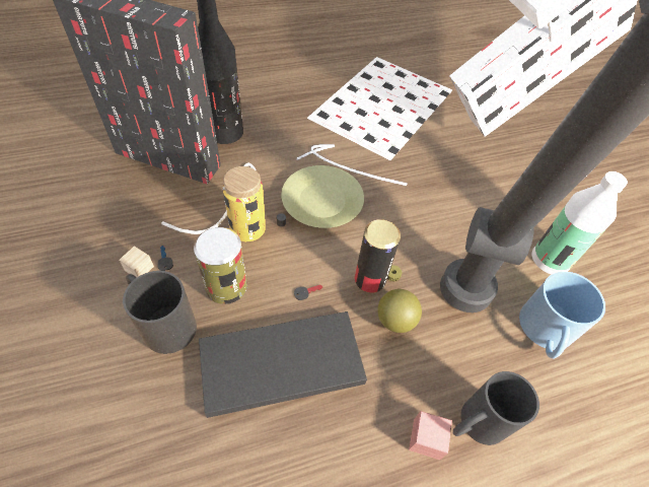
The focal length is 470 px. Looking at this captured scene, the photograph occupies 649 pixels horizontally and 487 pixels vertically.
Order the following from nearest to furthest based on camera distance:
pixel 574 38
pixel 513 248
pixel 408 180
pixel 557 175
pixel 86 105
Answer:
pixel 557 175 → pixel 513 248 → pixel 574 38 → pixel 408 180 → pixel 86 105

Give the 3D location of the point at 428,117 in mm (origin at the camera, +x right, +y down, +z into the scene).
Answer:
(232, -281, 1039)

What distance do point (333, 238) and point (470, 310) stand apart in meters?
0.260

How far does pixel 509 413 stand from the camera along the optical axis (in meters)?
0.647

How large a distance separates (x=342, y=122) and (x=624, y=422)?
73.5 centimetres

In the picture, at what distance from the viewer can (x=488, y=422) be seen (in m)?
0.586

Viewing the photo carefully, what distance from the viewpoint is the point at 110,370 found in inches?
26.28

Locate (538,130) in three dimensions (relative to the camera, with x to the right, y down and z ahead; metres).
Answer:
(0.476, -0.251, 1.036)

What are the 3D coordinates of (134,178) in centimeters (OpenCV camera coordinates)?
(-36.0, -12.4, 88.3)

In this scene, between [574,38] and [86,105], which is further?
[86,105]

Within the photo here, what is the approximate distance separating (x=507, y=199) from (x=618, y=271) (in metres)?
0.414

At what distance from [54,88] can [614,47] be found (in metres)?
1.405

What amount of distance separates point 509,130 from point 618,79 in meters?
0.721

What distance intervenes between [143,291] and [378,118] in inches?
24.64

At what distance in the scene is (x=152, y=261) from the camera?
77.8cm

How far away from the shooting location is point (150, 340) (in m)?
0.651

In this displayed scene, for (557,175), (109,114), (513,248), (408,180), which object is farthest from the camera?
(408,180)

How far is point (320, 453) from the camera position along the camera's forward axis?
62.1cm

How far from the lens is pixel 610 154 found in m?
1.003

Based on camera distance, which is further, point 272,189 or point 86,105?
point 86,105

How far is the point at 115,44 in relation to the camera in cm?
69.4

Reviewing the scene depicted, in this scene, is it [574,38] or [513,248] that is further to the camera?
[574,38]

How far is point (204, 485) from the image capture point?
0.590m
